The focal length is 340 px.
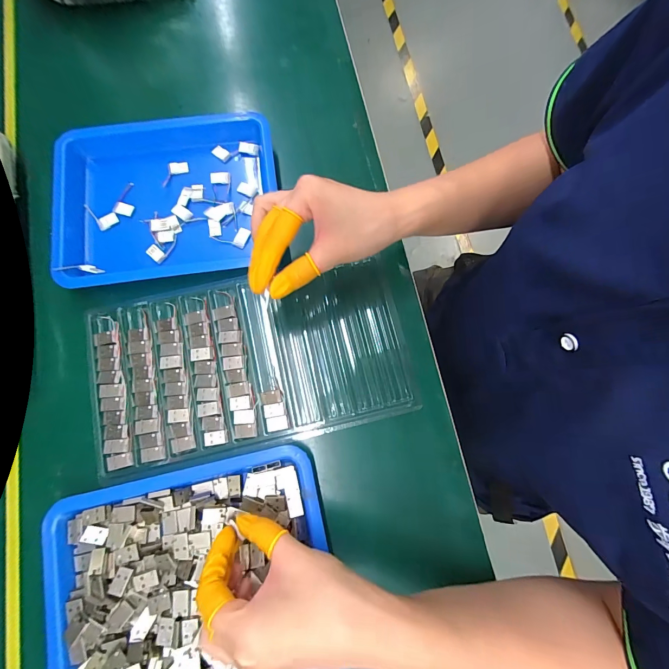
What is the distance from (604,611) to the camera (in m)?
0.249

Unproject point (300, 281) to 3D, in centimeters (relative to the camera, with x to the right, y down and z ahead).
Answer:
(-2.6, -4.0, 25.9)

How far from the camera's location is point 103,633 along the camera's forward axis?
259 mm

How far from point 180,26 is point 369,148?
12.20 inches

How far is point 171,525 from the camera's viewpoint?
282 mm

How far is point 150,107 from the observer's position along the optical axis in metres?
0.524

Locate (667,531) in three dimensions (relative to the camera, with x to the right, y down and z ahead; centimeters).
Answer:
(15.7, 9.3, 16.0)

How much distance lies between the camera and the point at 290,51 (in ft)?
1.330

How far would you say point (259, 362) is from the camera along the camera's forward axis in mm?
322

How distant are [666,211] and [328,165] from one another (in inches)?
12.17

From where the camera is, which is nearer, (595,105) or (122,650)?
(595,105)

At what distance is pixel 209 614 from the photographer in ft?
0.664

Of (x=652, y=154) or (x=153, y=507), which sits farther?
(x=153, y=507)

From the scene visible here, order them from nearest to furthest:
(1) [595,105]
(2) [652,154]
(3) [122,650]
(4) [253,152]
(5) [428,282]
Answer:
1. (2) [652,154]
2. (1) [595,105]
3. (3) [122,650]
4. (4) [253,152]
5. (5) [428,282]

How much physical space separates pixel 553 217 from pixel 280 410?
25.7cm

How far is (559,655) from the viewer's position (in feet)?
0.725

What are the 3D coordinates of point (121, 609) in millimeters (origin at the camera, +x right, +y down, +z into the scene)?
(-163, 210, 259)

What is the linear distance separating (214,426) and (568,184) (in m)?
0.330

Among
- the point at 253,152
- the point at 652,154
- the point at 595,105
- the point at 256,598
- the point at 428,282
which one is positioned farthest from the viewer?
the point at 428,282

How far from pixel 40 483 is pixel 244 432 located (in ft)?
0.605

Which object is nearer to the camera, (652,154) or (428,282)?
(652,154)

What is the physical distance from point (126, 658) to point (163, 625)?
0.032 metres

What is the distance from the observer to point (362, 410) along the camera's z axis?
31.5 centimetres
